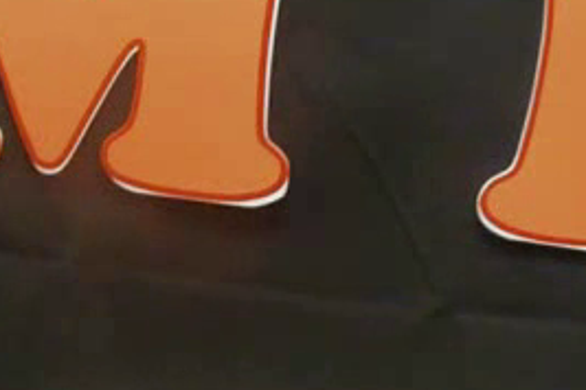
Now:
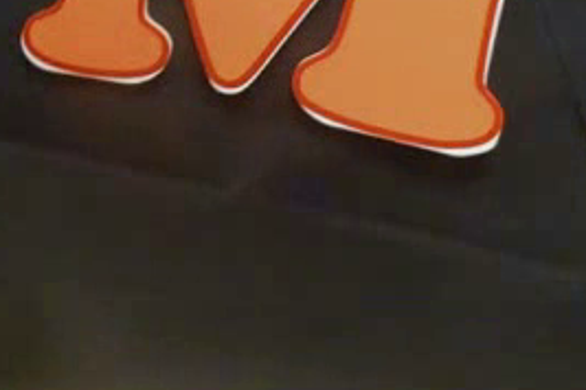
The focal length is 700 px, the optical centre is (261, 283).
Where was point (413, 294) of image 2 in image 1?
[241, 341]
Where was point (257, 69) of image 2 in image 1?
[71, 149]
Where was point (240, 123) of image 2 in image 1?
[66, 198]
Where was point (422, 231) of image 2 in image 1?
[236, 280]
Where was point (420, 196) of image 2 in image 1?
[232, 248]
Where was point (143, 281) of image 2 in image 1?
[6, 349]
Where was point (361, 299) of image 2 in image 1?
[194, 349]
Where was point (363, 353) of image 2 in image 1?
out of view
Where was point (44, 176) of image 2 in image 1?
out of view
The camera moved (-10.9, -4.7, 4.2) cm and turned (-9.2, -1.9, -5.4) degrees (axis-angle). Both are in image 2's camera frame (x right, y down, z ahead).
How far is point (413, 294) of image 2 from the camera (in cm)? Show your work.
In image 1: (241, 341)
Lens distortion: too large to triangulate
Depth ≈ 50.2 cm
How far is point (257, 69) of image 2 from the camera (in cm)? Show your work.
In image 1: (71, 149)
Lens distortion: too large to triangulate
Depth ≈ 43.7 cm
